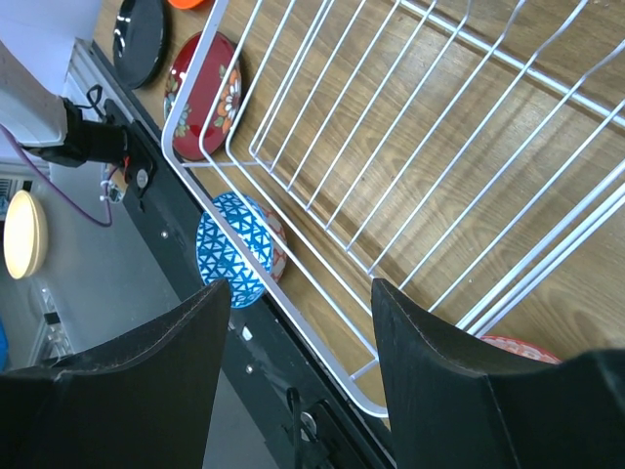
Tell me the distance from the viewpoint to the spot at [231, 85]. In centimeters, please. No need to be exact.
46

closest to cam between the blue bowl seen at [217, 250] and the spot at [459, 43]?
spot at [459, 43]

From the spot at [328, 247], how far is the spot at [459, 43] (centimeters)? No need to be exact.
21

